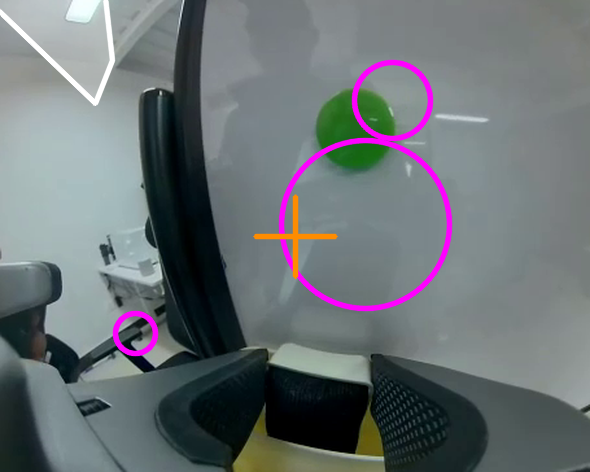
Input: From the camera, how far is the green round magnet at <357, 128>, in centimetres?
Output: About 6.4 cm.
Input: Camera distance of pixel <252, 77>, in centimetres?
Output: About 8.4 cm.
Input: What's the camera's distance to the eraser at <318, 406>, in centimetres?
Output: About 7.4 cm.
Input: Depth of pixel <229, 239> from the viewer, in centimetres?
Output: About 11.0 cm.
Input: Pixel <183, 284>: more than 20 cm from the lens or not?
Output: Nope.
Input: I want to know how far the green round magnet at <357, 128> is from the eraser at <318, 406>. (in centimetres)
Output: About 12.2 cm.
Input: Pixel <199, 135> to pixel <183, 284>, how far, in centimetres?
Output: About 8.9 cm.
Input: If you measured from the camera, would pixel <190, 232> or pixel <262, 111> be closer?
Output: Pixel <262, 111>.
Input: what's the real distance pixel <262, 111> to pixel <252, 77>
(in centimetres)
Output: About 2.1 cm.
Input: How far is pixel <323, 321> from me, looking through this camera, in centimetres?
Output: About 10.2 cm.
